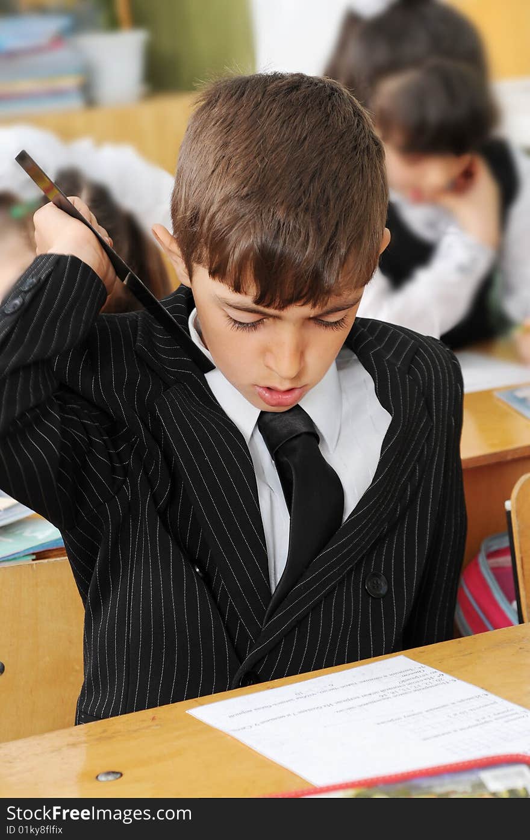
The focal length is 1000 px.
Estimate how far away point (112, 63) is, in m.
1.96
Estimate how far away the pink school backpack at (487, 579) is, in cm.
159.3
